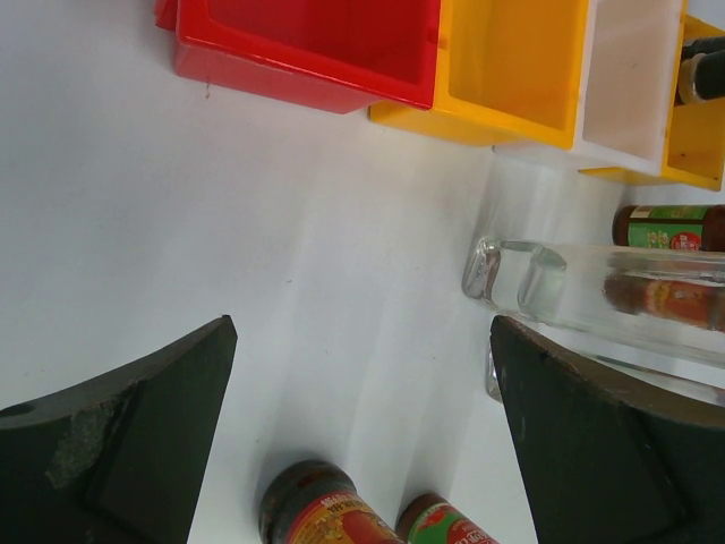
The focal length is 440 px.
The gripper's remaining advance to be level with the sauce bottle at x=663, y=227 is 22.6 centimeters.
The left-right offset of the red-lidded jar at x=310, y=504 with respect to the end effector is 3.0 centimeters left.
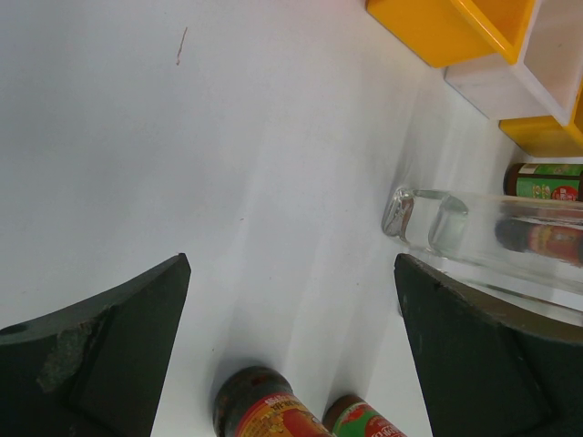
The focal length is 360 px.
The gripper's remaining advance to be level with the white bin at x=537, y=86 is 22.5 centimeters.
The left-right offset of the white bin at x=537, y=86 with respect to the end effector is 23.1 centimeters right.
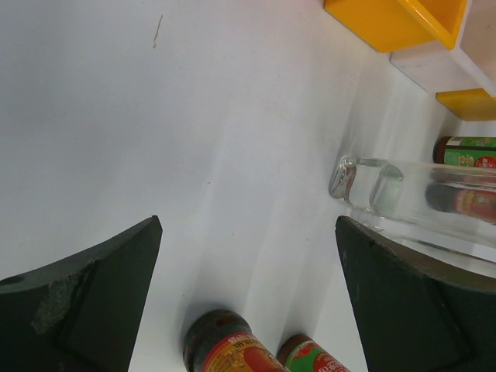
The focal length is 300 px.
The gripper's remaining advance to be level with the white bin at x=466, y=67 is 22.5 centimeters.
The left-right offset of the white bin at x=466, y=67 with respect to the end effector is 23.6 centimeters right.
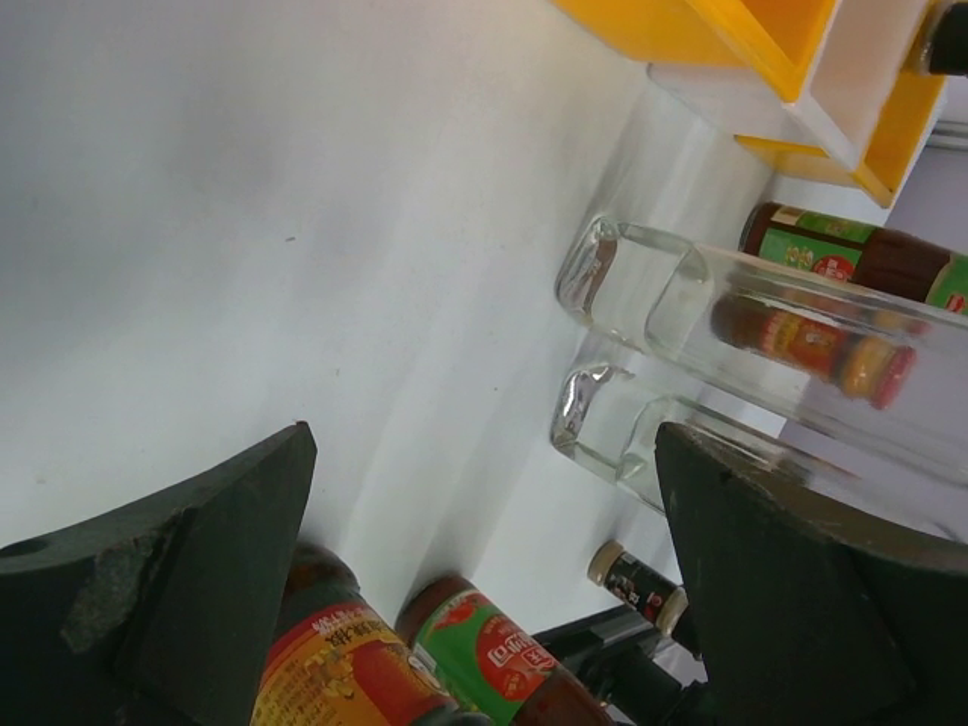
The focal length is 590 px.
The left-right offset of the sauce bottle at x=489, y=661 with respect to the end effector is 0.2 centimeters right.
